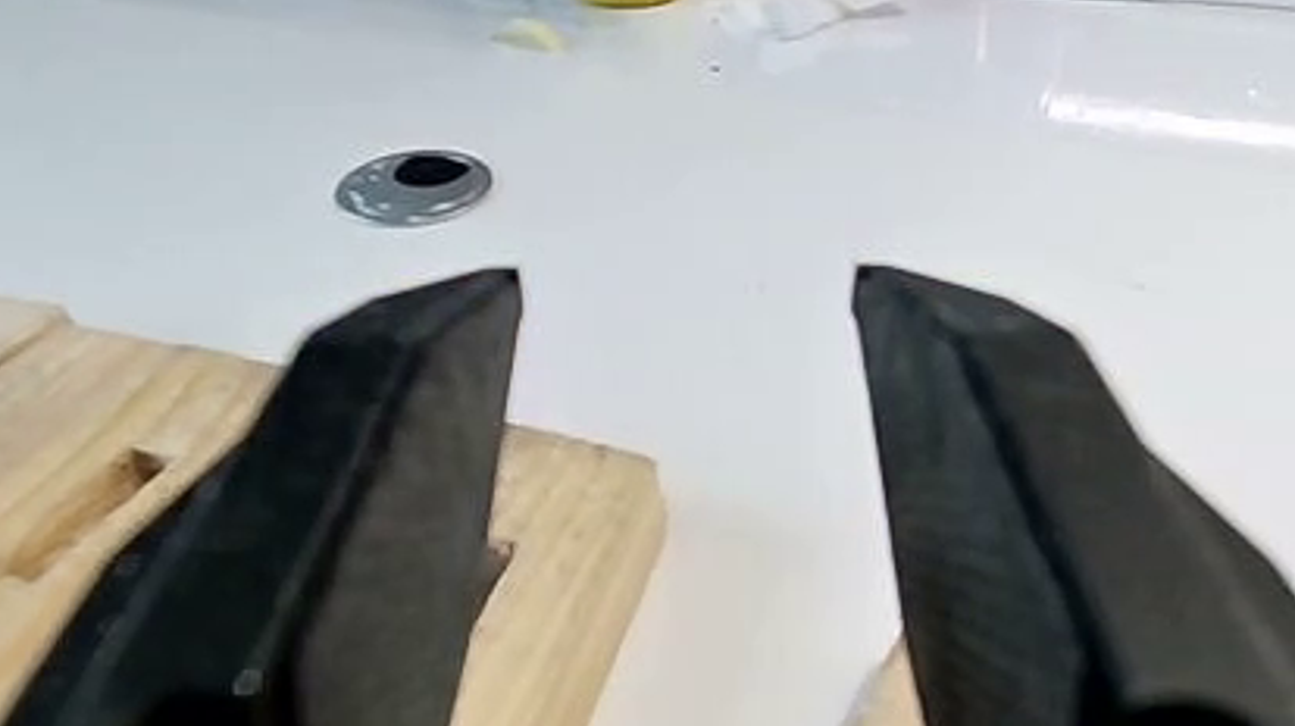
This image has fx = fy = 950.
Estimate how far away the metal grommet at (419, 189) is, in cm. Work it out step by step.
Physical size ≈ 5.8 cm
Opposite edges: (339, 189), (489, 189)
Size in pixels = 489 - 339 = 150 px
Depth = focal length × physical size / size in pixels = 950 × 5.8 / 150 = 36.7 cm
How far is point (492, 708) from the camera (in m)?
0.160
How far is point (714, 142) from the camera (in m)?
0.403
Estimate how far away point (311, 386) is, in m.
0.071
